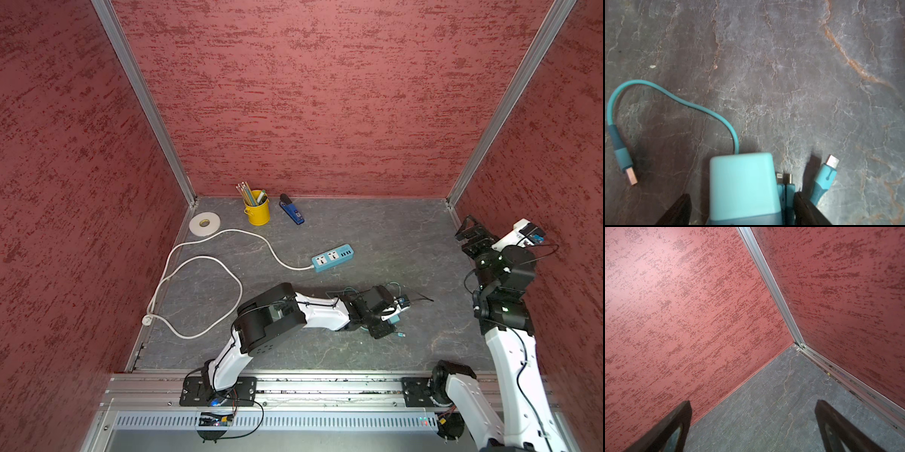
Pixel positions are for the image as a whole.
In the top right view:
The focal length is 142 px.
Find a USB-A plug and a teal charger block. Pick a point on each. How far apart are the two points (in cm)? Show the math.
USB-A plug: pixel (631, 176), depth ~ 11.2 cm
Teal charger block: pixel (742, 178), depth ~ 8.7 cm
Offset across the image ~ 8.8 cm
Depth offset = 11.2 - 8.7 = 2.5 cm
Straight-line distance = sqrt(offset across the image**2 + depth offset**2) = sqrt(8.8**2 + 2.5**2) = 9.1 cm
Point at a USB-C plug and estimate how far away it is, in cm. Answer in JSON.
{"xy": [832, 161], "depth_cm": 10.4}
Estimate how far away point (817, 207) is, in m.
0.103
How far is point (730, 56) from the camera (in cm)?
14.4
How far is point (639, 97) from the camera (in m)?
0.136
